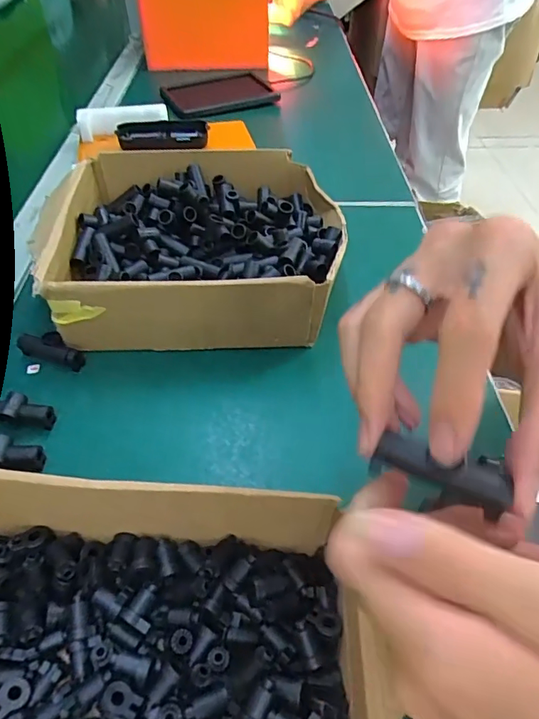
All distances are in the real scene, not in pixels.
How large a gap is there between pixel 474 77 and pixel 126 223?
0.942m

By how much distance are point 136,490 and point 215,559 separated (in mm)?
58

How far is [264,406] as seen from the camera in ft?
1.162

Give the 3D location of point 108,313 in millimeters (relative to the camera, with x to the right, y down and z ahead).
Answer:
(-118, -34, 347)

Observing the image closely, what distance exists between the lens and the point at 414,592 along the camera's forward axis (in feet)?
0.476

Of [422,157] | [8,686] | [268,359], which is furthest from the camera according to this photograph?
[422,157]

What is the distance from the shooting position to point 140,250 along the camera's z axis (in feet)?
1.369

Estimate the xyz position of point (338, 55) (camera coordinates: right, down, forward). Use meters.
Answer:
(0.136, -0.595, 0.930)

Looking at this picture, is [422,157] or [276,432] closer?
[276,432]

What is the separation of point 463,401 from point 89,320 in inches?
11.05

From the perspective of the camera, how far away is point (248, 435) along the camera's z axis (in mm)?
334

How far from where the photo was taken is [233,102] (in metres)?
0.721

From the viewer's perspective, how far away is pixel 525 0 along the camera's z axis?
35.52 inches

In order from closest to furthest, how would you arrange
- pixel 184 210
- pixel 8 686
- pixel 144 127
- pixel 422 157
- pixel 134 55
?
pixel 8 686, pixel 184 210, pixel 144 127, pixel 134 55, pixel 422 157

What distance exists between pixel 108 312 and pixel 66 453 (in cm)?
10.3

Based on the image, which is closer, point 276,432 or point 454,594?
point 454,594

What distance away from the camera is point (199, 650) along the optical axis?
0.738ft

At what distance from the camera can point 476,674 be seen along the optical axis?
12.9 centimetres

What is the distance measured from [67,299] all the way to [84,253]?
0.087 metres

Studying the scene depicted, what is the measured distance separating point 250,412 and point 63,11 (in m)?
2.107

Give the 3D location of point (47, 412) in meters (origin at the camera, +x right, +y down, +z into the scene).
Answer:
(-0.153, 0.037, 0.328)

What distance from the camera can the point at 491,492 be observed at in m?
0.169

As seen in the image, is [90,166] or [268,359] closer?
[268,359]
